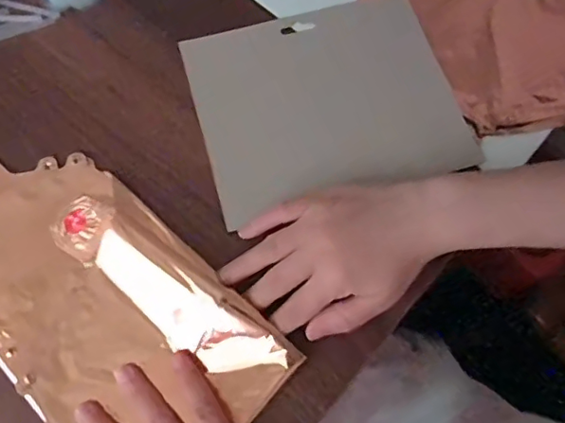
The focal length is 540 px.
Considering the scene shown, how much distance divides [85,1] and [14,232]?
0.655ft

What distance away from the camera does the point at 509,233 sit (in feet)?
1.147

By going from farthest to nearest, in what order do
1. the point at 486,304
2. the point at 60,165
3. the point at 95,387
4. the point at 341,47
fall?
the point at 486,304, the point at 341,47, the point at 60,165, the point at 95,387

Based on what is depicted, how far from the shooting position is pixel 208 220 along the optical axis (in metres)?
0.381

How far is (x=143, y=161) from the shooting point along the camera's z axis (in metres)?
0.403

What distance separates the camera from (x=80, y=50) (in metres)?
0.427

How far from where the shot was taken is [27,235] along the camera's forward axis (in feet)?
1.215

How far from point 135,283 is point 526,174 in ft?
0.863

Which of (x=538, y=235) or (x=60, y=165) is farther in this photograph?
(x=60, y=165)

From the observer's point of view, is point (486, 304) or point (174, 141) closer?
point (174, 141)

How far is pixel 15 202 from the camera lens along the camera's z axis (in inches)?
14.92

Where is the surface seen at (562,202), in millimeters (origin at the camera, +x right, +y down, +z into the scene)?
(178, -6, 346)

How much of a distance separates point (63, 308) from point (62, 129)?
14.0cm

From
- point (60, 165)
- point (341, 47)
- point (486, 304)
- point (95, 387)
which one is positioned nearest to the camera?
point (95, 387)

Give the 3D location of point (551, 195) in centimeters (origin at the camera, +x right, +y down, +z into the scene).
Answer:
(17.1, -1.1, 34.6)

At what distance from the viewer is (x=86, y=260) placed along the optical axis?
1.195 ft

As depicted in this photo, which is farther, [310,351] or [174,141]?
[174,141]

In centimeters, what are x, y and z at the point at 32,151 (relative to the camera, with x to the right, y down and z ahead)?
(-18.6, -4.5, 39.7)

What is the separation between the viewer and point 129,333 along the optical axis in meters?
0.351

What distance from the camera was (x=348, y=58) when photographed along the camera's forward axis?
43.2cm

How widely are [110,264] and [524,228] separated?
270mm

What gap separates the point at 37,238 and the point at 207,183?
0.122 meters

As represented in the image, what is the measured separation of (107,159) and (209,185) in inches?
3.29
